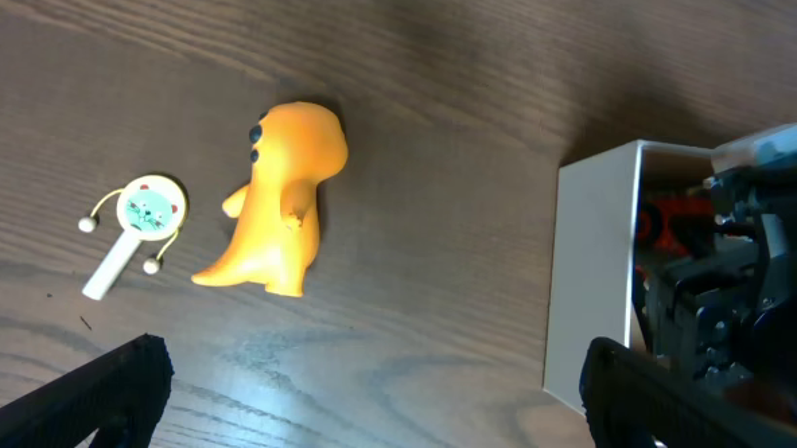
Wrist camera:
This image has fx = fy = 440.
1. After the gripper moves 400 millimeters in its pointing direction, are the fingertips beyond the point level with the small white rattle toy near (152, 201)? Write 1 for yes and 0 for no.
1
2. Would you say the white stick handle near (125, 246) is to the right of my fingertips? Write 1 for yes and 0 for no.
0
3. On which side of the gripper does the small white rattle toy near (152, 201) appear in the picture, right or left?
left
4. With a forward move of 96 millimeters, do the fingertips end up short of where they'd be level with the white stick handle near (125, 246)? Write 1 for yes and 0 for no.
1
